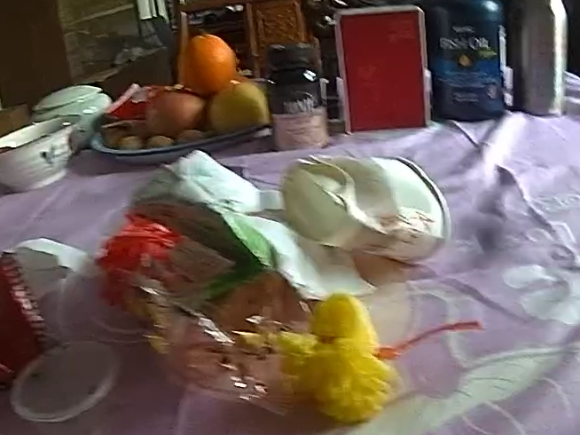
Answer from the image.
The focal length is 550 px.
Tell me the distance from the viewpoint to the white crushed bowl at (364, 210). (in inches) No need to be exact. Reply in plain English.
The camera sees the white crushed bowl at (364, 210) at a depth of 12 in.
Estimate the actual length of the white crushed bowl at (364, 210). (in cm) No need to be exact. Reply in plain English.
The object referred to as the white crushed bowl at (364, 210) is roughly 10 cm long.
